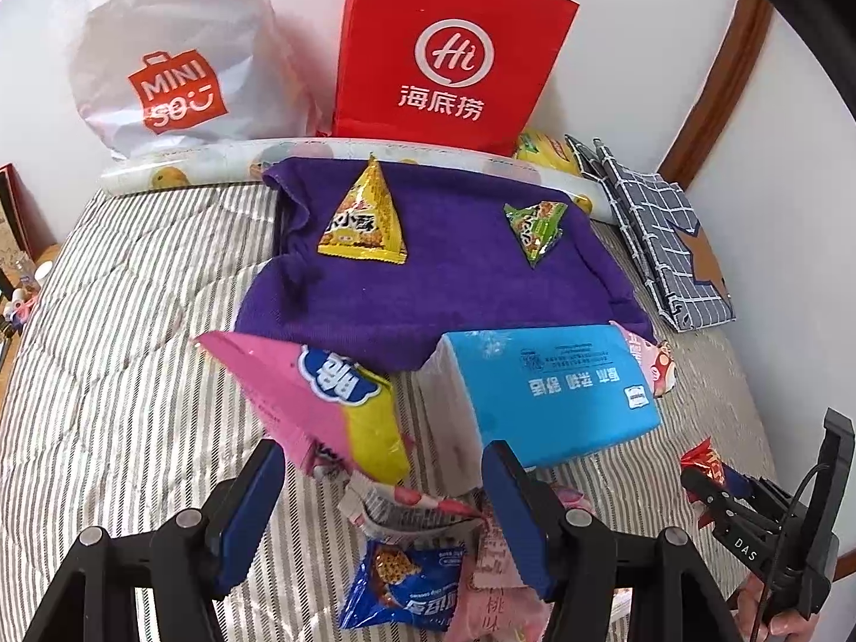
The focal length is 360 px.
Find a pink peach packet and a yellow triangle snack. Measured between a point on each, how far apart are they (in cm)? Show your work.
Pink peach packet: pixel (498, 607), depth ~ 15.4 cm
Yellow triangle snack: pixel (365, 218), depth ~ 27.8 cm
Difference across the image ~ 25.7 cm
Depth difference = 27.8 - 15.4 = 12.4 cm
Total distance = sqrt(difference across the image**2 + depth difference**2) = sqrt(25.7**2 + 12.4**2) = 28.5 cm
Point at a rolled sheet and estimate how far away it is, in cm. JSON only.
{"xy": [200, 162], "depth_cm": 29.1}
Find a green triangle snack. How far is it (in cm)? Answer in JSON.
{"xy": [536, 227], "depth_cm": 31.9}
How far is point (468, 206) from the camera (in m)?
0.365
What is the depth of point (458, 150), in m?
0.355
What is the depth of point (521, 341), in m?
0.206
